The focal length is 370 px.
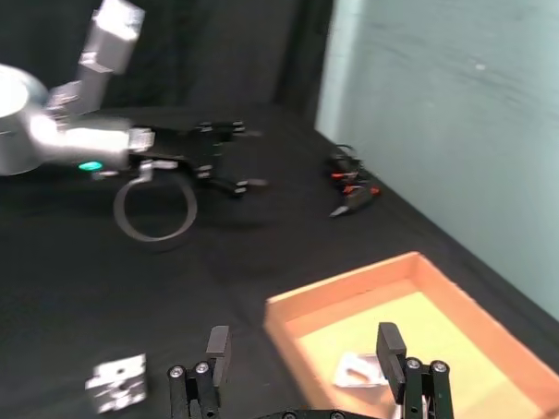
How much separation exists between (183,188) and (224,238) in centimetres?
12.3

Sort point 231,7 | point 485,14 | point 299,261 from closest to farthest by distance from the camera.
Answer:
point 299,261, point 485,14, point 231,7

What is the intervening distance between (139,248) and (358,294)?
25.9cm

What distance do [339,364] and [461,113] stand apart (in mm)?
667

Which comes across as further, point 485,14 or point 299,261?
point 485,14

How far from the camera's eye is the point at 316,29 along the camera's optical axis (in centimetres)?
95.4

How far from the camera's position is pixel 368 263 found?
18.33 inches

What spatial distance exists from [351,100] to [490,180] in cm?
49.3

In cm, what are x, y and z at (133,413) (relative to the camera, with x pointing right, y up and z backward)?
(-11.4, -16.0, -28.0)

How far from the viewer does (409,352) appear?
362 mm

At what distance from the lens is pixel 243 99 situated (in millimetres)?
920

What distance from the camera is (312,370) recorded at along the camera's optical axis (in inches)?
11.45

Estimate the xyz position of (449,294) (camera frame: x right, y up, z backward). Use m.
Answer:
(0.187, -0.094, -0.400)

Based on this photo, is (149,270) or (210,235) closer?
(149,270)

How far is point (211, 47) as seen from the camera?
83.9cm

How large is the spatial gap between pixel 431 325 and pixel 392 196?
0.261 meters

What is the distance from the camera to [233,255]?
0.441 m

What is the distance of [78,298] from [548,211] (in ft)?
2.504

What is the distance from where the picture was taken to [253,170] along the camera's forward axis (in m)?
0.616

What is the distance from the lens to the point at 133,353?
1.048 ft

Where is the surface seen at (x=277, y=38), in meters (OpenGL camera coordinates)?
(-0.005, 0.419, -0.890)

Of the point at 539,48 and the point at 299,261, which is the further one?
the point at 539,48

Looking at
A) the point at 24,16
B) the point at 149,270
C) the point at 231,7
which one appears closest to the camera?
the point at 149,270
